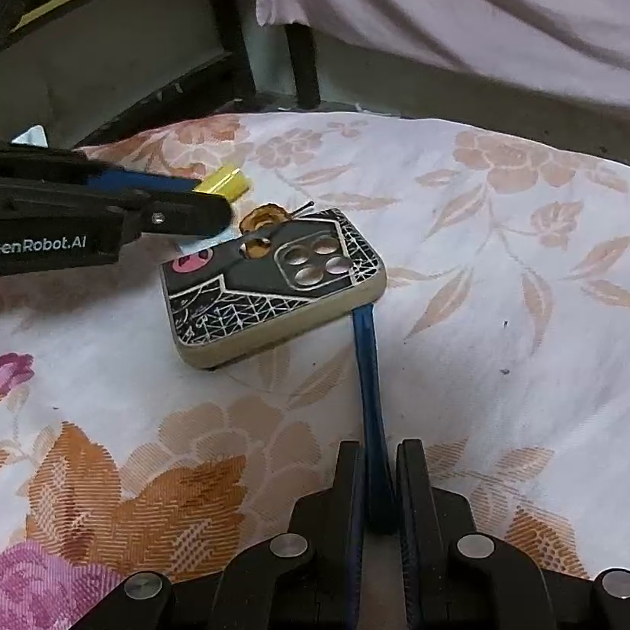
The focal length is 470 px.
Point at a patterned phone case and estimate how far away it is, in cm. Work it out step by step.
Position in the image: (231, 305)
Edge pixels: (170, 321), (375, 251)
Size in pixels = √((375 − 170)² + (321 − 251)²) = 217 px
Actual size ≈ 7.3 cm
Distance = focal length × actual size / size in pixels = 470 × 7.3 / 217 = 15.8 cm
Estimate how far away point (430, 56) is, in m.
0.816
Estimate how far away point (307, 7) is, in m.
0.880
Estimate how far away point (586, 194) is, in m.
0.163
